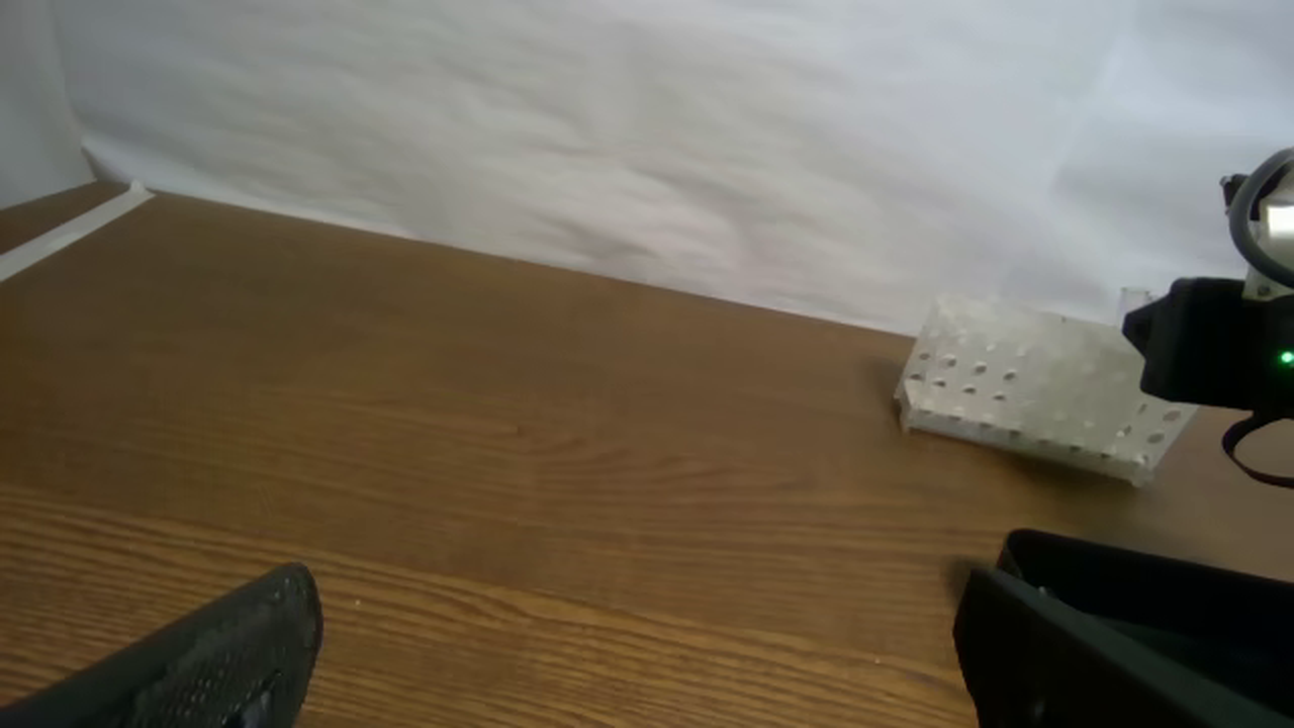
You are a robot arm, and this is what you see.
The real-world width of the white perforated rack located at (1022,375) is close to 4 inches.
